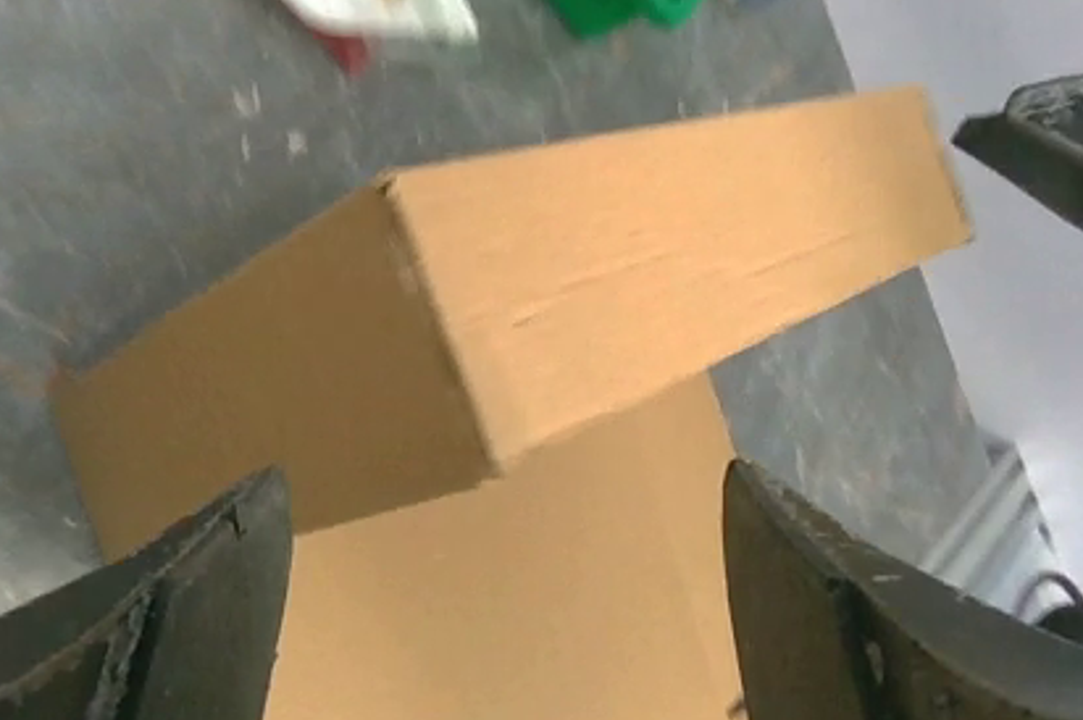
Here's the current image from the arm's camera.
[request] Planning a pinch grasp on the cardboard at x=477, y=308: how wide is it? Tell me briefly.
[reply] About 5.8 cm.
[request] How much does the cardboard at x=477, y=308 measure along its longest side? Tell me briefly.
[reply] Maybe 30.9 cm.
